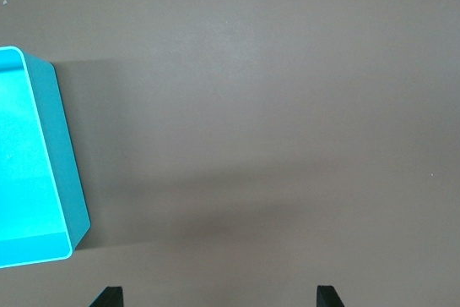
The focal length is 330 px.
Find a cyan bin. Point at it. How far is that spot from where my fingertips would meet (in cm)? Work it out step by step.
Where the fingertips would meet: at (221, 292), depth ≈ 16.4 cm
Cyan bin: at (29, 211), depth ≈ 58.6 cm
Forward = object depth - fingertip depth = 58.6 - 16.4 = 42.2 cm
Right of the fingertips ≈ -37.5 cm
Down from the fingertips ≈ 1.6 cm
Straight-line distance = √(forward² + right² + down²) = √(42.2² + (-37.5)² + 1.6²) = 56.5 cm
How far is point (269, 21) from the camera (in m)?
0.534
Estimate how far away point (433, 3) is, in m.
0.543
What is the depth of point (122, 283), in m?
0.633
